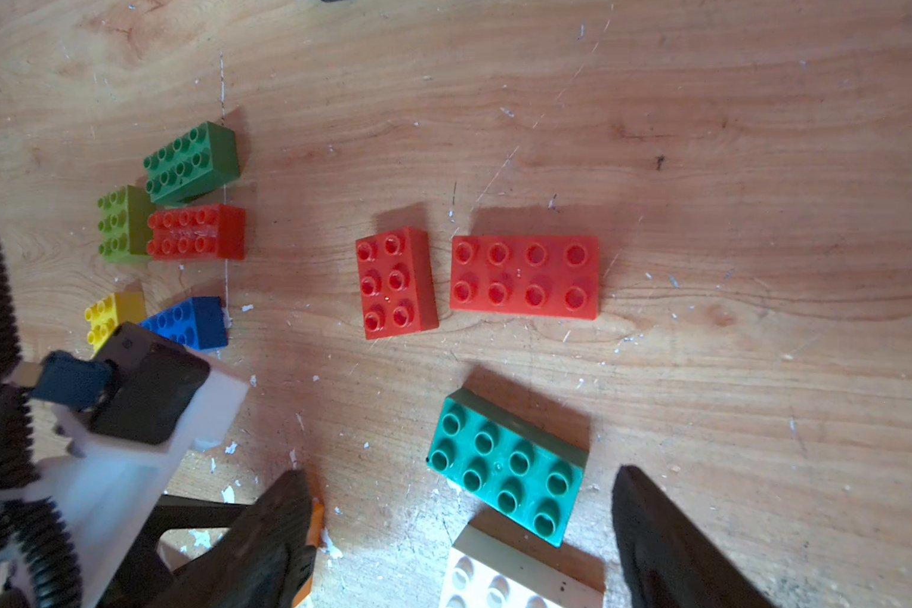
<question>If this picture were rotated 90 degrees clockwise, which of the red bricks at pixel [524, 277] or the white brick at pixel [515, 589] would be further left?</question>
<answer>the white brick</answer>
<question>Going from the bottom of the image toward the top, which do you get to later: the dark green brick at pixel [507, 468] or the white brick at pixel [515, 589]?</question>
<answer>the dark green brick</answer>
